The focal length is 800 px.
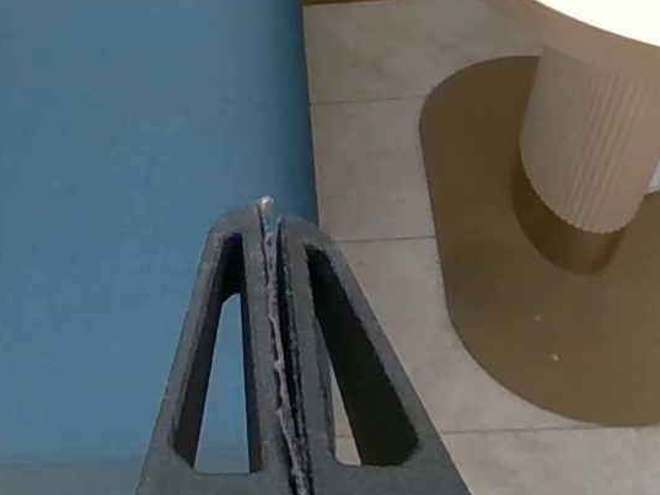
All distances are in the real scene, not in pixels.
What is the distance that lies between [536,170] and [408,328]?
0.952ft

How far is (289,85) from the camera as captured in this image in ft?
2.724

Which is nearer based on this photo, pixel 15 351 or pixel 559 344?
pixel 15 351

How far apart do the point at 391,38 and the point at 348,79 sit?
152 millimetres

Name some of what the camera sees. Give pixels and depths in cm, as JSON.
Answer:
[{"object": "bench seat", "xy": [42, 181], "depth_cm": 74.3}]

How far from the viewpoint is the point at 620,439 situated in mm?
1134

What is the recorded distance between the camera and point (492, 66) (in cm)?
160.8

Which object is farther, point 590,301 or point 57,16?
point 590,301

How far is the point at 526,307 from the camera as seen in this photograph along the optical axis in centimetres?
125.9

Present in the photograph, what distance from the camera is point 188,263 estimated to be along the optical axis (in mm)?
680

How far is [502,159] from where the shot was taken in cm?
144.7

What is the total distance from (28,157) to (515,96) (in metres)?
1.023

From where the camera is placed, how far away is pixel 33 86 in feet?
2.740

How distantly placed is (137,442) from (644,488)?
0.758 meters

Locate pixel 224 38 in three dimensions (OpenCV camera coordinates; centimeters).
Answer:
(-11.8, -22.8, 87.2)

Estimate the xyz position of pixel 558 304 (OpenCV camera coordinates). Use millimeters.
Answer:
(331, 85, 1262)

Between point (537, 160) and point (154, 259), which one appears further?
point (537, 160)

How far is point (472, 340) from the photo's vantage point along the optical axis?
1.223 m
